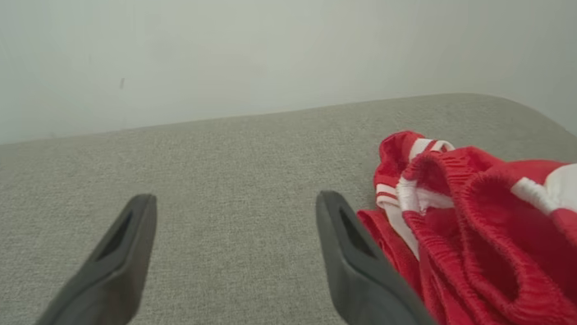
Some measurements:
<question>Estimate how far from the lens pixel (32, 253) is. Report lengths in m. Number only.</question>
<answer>0.235</answer>
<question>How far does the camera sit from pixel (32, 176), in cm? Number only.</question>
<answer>31.2</answer>
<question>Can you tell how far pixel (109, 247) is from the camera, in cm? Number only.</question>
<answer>8.4</answer>
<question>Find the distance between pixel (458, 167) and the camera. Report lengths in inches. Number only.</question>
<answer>7.4</answer>
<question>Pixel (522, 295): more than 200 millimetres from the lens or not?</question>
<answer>no</answer>
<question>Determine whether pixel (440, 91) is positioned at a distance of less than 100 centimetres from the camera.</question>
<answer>yes</answer>
